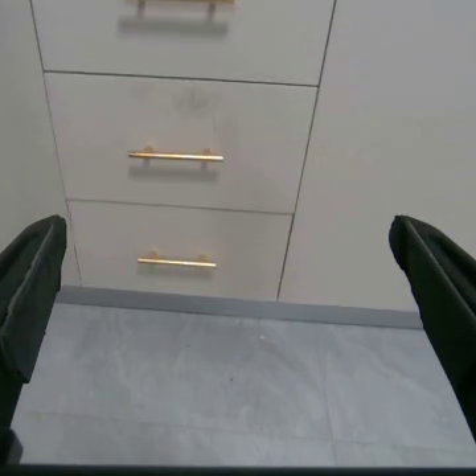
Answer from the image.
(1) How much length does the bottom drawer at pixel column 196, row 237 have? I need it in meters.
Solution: 0.42 meters.
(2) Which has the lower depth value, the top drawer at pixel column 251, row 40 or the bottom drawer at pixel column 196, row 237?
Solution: The top drawer.
